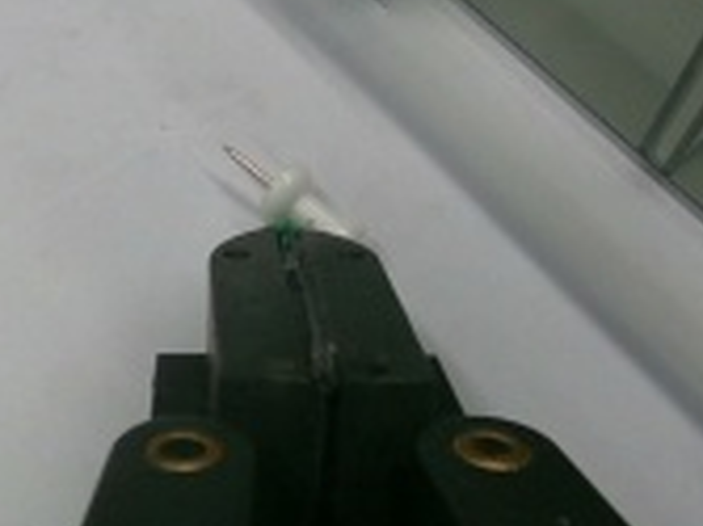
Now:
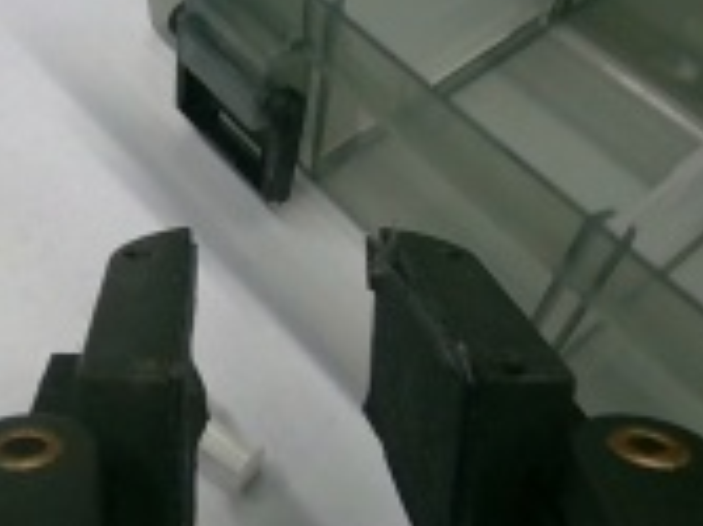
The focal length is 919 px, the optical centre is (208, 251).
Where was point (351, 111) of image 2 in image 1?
out of view
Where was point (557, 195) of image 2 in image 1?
out of view
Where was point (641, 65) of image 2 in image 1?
out of view
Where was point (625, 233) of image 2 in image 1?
out of view
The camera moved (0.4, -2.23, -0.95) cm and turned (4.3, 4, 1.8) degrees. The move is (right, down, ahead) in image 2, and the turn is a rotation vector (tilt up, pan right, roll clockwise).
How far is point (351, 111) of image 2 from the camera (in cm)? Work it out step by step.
In image 1: out of view, so can't triangulate
Depth by eye ≈ 12.8 cm
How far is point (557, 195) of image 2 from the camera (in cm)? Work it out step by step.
In image 1: out of view, so can't triangulate
Depth by eye ≈ 10.3 cm
